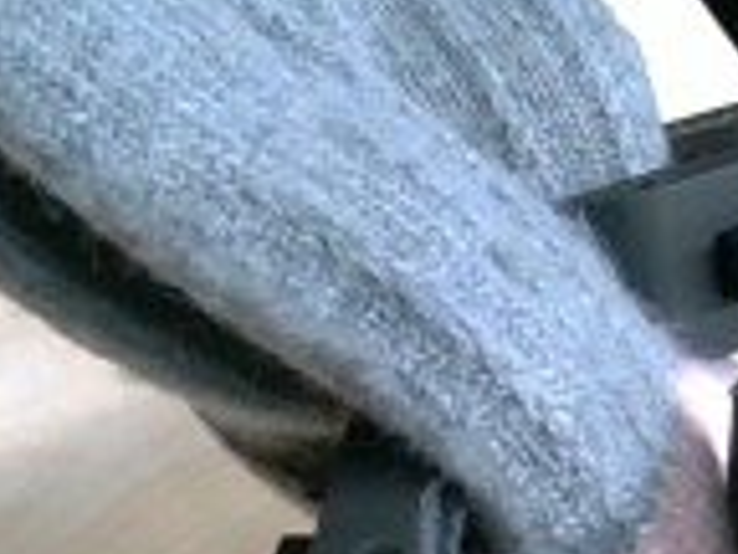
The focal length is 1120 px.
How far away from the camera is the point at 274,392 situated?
9.5cm

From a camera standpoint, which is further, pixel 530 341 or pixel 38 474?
pixel 38 474

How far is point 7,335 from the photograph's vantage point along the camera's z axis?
0.245m

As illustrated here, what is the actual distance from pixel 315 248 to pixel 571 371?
0.024m

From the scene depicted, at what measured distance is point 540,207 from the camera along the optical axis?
0.335ft

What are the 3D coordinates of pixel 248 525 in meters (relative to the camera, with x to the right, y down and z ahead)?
(-0.026, 0.056, 0.249)

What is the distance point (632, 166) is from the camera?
0.443ft

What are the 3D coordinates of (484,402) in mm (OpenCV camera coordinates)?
(9, 10, 85)

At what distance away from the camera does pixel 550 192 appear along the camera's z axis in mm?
131

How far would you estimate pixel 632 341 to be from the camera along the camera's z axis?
10.1cm

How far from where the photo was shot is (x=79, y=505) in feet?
0.758

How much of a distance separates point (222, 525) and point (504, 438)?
171 mm

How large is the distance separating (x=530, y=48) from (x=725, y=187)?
2.8cm

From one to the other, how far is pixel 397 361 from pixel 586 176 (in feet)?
0.187

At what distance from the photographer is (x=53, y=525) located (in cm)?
22.6

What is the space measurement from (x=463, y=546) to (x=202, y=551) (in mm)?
164

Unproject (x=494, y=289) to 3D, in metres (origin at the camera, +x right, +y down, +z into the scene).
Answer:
(0.010, 0.001, 0.090)

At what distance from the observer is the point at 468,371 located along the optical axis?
0.085 metres
